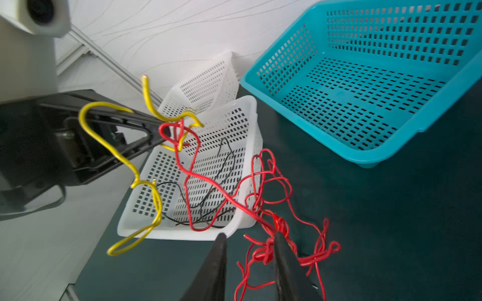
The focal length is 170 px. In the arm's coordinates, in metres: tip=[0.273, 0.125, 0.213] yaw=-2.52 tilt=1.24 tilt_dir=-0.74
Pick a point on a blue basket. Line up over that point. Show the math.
Blue basket: pixel (369, 67)
Where the gripper would land: (326, 280)
Gap right in the picture ≈ 0.192 m
Gap up in the picture ≈ 0.343 m
Picture right, in the arm's axes = (cos(yaw), sin(yaw)) = (cos(-2.52), sin(-2.52)) = (-0.813, -0.582)
Picture up, in the arm's axes = (-sin(yaw), cos(yaw)) = (0.582, -0.813)
Move = gap right * picture right + gap up * picture up = 0.192 * (-0.813, -0.582) + 0.343 * (0.582, -0.813) = (0.044, -0.391) m
Target = tip + move = (0.273, 0.125) + (0.044, -0.391) = (0.317, -0.266) m
Distance to move = sqrt(0.044^2 + (-0.391)^2) = 0.393 m
Lined up already (within 0.02 m)? 0.393 >= 0.02, so no
